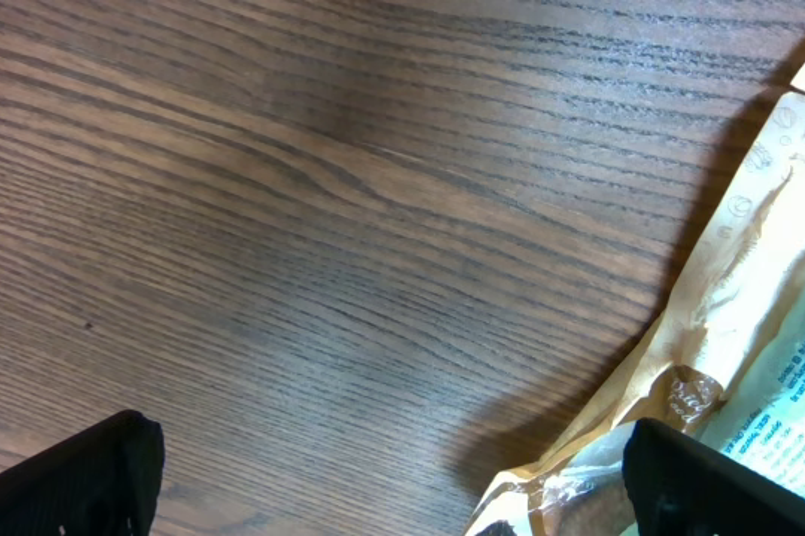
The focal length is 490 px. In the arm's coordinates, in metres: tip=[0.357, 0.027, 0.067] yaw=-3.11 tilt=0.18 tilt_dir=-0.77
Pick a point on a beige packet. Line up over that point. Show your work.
Beige packet: at (784, 222)
Spot straight below the gripper: (413, 300)
Gap right in the image ~ 0.099 m
Gap up in the image ~ 0.035 m
Image right, in the arm's axes = (cos(yaw), sin(yaw)) = (cos(-3.11), sin(-3.11)) = (-1.000, -0.032)
Image up, in the arm's axes = (-sin(yaw), cos(yaw)) = (0.032, -1.000)
Move = gap right * image right + gap up * image up = 0.099 * (-1.000, -0.032) + 0.035 * (0.032, -1.000) = (-0.098, -0.038) m
Target = tip + move = (0.357, 0.027) + (-0.098, -0.038) = (0.259, -0.011) m
Distance to move = sqrt((-0.098)**2 + (-0.038)**2) = 0.105 m
Lined up before moving (within 0.02 m)? 0.105 >= 0.02, so no
